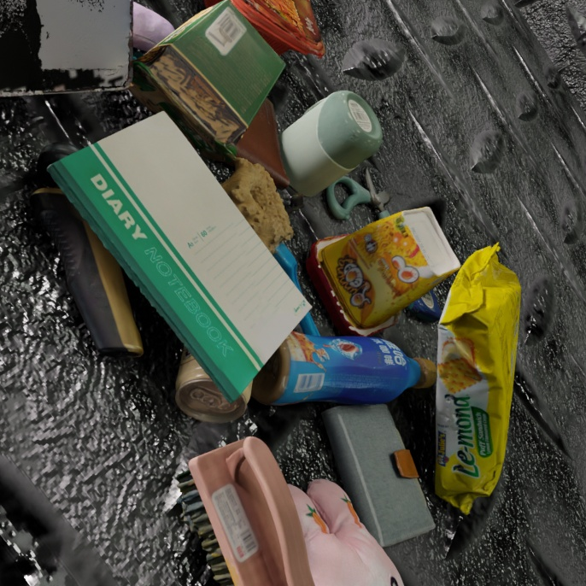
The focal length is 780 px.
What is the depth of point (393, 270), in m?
0.78
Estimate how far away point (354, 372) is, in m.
0.69
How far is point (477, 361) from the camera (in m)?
0.79
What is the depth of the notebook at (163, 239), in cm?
60.4
